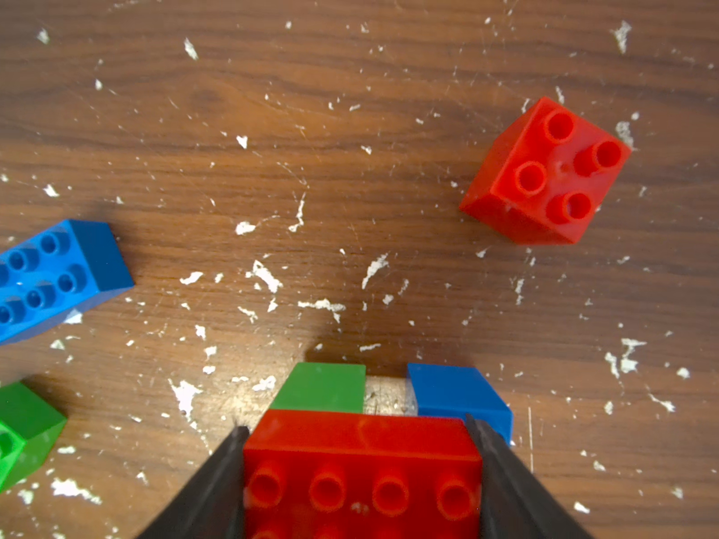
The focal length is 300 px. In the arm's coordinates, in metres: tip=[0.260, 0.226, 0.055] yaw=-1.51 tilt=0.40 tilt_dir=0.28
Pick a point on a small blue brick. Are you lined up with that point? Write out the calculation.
Small blue brick: at (454, 391)
Going straight down, the gripper lands at: (352, 444)
Gap right in the image ≈ 0.036 m
Gap up in the image ≈ 0.008 m
Image right, in the arm's axes = (cos(yaw), sin(yaw)) = (cos(-1.51), sin(-1.51)) = (0.061, -0.998)
Image up, in the arm's axes = (-sin(yaw), cos(yaw)) = (0.998, 0.061)
Move = gap right · image right + gap up · image up = 0.036 · (0.061, -0.998) + 0.008 · (0.998, 0.061) = (0.010, -0.035) m
Target = tip + move = (0.260, 0.226) + (0.010, -0.035) = (0.270, 0.191) m
Length of the move = √(0.010² + (-0.035)²) = 0.036 m
Lined up (within 0.02 m)? 0.036 ≥ 0.02, so no
